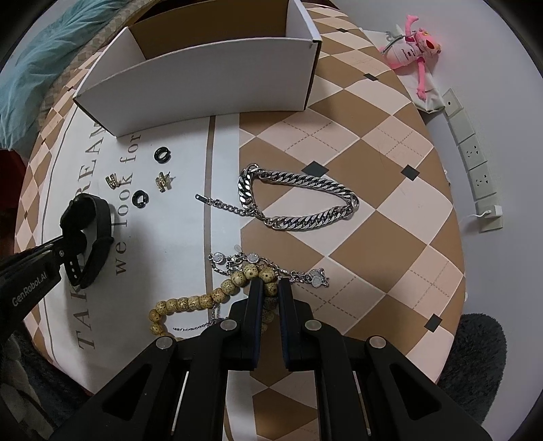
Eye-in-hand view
Depth to the spot at x=431, y=348, please.
Answer:
105mm.
How far off is the open white box at pixel x=203, y=78 from whoever took this picture?
Answer:
106mm.
which is nearer, the spot at x=390, y=141 or the spot at x=420, y=283
Answer:
The spot at x=420, y=283.
the spot at x=103, y=226 vs the spot at x=379, y=103, which is further away
Answer:
The spot at x=379, y=103.
